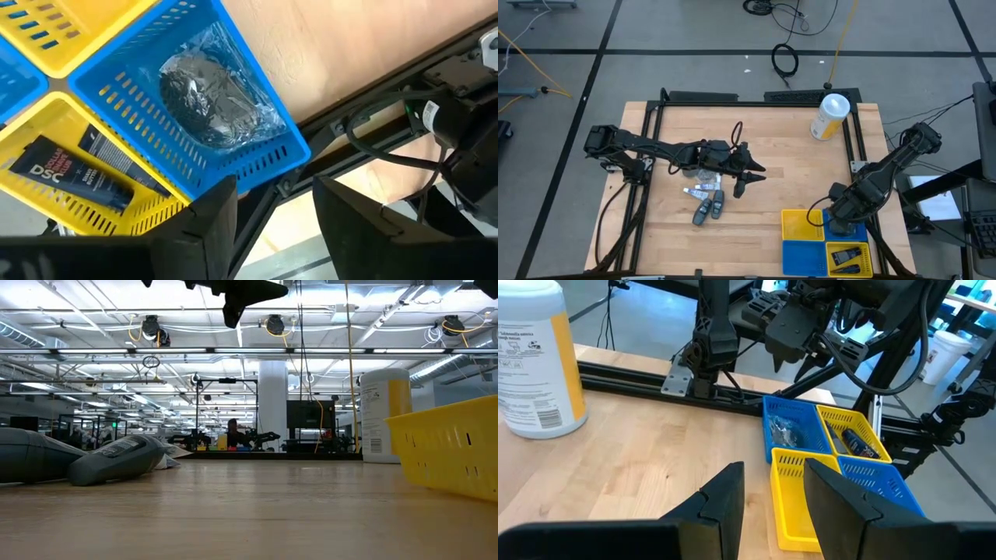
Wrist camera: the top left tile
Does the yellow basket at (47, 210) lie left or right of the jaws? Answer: Should be left.
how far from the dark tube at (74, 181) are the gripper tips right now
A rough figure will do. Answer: Roughly 220 mm.
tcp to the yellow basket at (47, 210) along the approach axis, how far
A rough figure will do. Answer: That'd be 93 mm.
